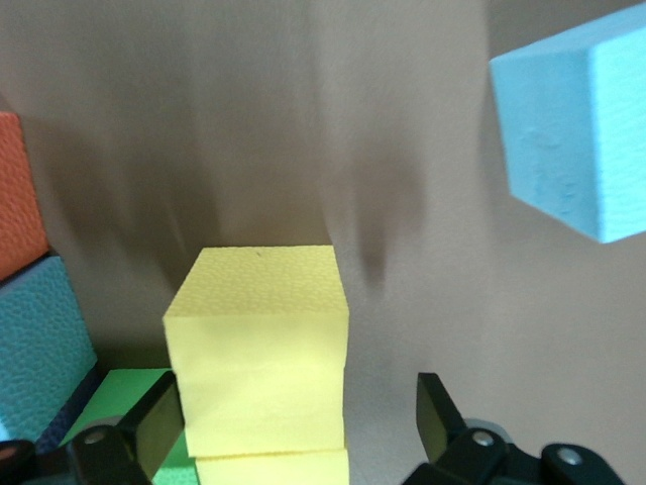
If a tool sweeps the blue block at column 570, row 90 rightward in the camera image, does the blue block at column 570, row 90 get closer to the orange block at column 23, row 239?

No.

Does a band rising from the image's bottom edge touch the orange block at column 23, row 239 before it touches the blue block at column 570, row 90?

Yes.

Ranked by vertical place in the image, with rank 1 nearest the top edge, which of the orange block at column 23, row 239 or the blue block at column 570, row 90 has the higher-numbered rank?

The orange block.

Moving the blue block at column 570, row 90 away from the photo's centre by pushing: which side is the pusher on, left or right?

Left.

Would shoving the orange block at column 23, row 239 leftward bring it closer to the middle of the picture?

No.

